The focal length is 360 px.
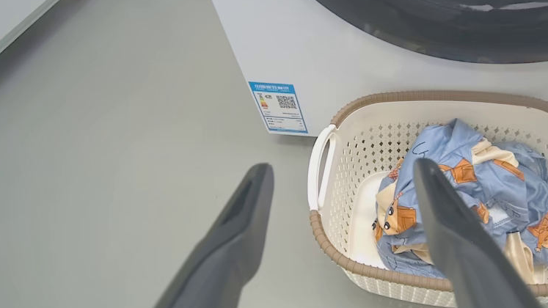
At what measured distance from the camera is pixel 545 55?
29.0 centimetres

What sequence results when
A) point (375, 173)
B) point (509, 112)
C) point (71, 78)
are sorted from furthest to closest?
point (71, 78), point (375, 173), point (509, 112)

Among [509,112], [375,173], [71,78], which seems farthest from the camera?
[71,78]

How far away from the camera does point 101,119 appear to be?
2.432 ft

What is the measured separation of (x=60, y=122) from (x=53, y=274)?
1.020ft

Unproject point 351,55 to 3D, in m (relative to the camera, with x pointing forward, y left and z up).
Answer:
(0.409, -0.089, 0.113)

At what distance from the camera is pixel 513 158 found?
366mm

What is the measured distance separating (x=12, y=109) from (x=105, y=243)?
438 mm

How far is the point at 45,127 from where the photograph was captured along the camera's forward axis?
2.509 ft

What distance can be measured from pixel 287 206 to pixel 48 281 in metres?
0.34

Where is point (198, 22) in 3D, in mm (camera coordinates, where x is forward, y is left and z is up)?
(866, 176, 308)

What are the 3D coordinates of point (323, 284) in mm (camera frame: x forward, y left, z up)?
(468, -62, -158)

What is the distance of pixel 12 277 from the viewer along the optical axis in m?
0.59

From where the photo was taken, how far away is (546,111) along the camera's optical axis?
36.1 cm

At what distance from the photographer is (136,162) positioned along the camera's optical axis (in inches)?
25.98

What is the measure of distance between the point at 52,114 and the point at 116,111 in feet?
0.45

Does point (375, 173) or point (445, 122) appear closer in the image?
point (445, 122)

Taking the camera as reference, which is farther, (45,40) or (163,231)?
(45,40)

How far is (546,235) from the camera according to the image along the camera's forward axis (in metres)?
0.37

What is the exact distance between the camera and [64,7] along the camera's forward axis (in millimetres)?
1047

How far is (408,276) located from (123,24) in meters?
0.89

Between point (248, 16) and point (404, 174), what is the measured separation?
9.95 inches

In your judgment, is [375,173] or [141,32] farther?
[141,32]
